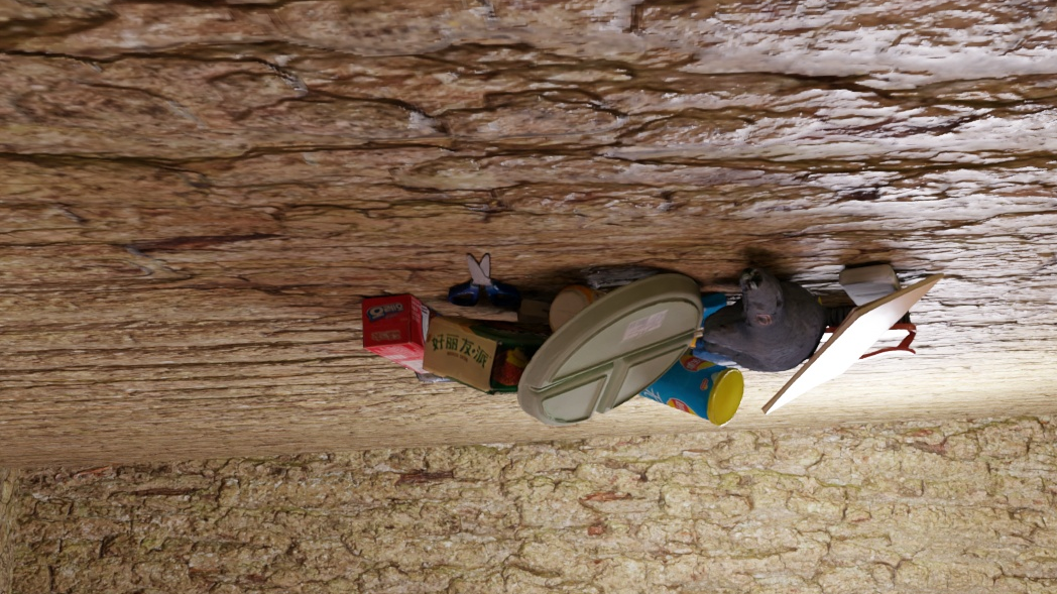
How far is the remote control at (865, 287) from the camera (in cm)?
100.7
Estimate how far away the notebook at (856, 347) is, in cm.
104.4
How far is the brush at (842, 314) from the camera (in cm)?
117.3
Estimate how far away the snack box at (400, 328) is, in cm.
106.5
